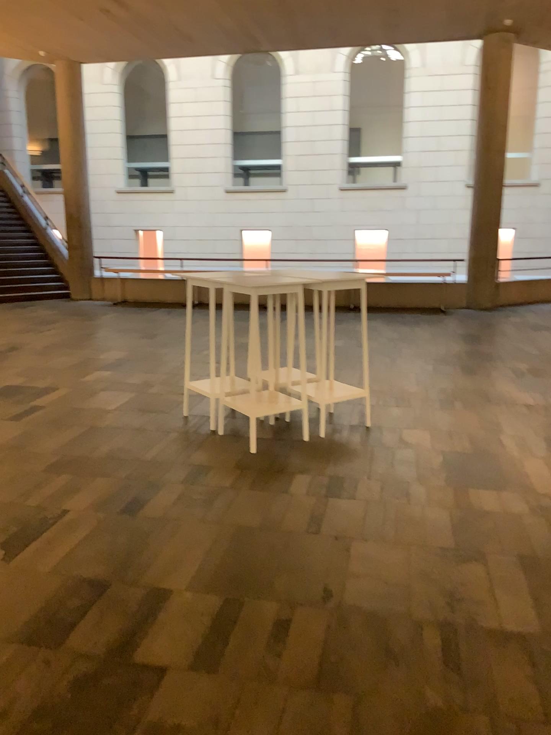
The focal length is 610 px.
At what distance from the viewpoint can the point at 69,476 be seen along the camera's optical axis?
12.4 ft

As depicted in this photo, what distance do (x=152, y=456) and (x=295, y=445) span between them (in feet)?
3.34

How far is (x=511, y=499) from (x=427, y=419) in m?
1.40

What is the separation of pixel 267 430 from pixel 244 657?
2.55m

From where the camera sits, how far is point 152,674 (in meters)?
2.13

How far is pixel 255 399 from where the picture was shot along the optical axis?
4418mm

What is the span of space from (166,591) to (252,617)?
1.36 feet

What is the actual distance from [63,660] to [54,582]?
0.53 meters

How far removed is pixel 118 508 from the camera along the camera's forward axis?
11.0ft

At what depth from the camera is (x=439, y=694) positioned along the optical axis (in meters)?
2.05

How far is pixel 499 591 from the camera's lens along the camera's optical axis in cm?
263

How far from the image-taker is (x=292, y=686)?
208 cm

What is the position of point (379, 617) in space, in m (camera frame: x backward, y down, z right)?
(-2.45, 1.04, 0.42)

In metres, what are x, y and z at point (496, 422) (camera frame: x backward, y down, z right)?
(-4.84, 0.50, 1.76)

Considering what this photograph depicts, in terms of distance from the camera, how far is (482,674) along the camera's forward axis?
2139mm

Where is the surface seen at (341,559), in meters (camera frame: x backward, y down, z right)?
(-2.87, 0.94, 0.32)

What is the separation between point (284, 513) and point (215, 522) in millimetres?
382

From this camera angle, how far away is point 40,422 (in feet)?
15.7
